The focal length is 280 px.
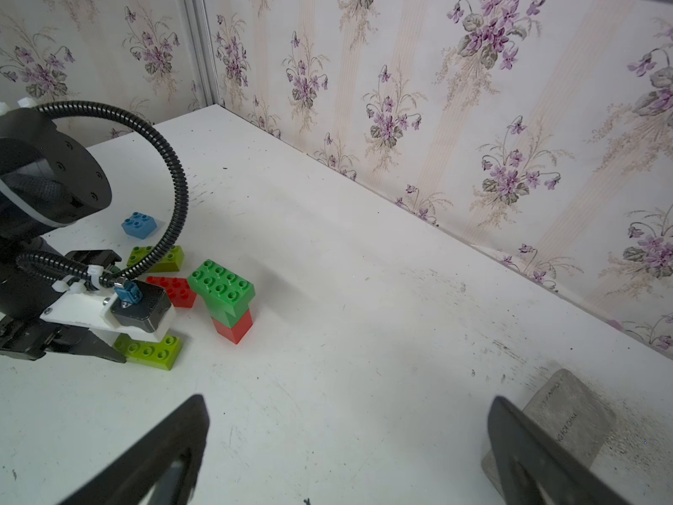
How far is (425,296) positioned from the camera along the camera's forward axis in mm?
438

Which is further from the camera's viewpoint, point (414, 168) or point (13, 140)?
point (414, 168)

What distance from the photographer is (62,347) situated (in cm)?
27.0

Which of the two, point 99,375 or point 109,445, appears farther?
point 99,375

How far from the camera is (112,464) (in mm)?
68

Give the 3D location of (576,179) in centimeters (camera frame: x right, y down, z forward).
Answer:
(35.2, -10.0, 40.8)

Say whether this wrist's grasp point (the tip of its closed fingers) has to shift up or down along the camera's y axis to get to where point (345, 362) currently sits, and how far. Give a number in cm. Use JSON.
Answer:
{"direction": "down", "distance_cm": 8.0}

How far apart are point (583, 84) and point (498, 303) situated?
11.64 inches

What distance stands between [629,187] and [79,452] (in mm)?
706

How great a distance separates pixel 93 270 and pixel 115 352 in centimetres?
11.7

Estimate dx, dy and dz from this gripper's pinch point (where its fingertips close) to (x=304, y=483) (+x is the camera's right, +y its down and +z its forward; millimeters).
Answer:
(-34, 162, 185)

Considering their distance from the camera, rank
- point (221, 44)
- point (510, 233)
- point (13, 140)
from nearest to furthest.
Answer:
point (13, 140)
point (510, 233)
point (221, 44)

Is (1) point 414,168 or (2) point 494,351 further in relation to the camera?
(1) point 414,168

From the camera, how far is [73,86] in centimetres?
57.7

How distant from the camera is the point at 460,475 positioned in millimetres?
297

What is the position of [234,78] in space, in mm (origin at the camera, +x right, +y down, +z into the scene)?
(-257, -412, 719)

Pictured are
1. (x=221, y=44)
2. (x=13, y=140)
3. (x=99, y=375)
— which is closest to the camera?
(x=13, y=140)

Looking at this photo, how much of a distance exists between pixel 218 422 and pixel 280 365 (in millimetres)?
83

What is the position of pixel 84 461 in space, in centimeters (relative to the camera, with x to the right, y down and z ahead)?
(-24.1, 18.6, 27.5)

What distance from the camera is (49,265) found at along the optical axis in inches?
9.09

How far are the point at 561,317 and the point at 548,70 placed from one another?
33.6 centimetres

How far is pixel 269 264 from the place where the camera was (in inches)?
17.63

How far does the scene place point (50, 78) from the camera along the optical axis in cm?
54.7

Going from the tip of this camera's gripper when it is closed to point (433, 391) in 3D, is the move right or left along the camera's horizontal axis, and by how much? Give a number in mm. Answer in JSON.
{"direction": "right", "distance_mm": 118}

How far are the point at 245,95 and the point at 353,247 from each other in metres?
0.511

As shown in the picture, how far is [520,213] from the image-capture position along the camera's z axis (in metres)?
0.478

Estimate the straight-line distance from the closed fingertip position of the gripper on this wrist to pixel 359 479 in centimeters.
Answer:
25.2
